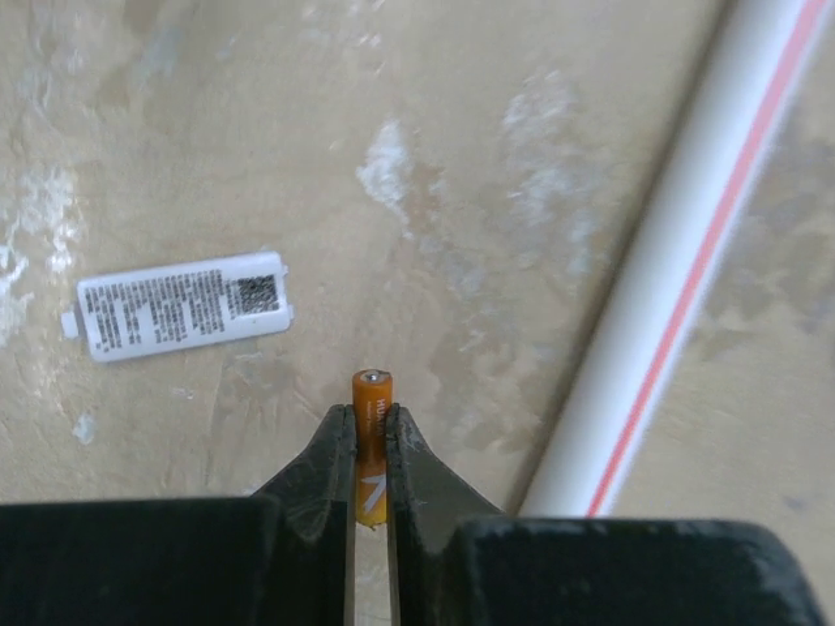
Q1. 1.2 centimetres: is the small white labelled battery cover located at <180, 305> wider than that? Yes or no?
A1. Yes

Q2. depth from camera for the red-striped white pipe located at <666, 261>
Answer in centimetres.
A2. 16.7 centimetres

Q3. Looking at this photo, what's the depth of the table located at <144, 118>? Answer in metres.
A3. 0.153 metres

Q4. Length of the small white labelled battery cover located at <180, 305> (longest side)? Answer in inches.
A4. 2.5 inches

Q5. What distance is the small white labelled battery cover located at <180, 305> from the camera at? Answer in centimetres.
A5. 16.0 centimetres

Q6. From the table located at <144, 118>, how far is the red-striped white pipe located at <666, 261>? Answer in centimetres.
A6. 15.4 centimetres

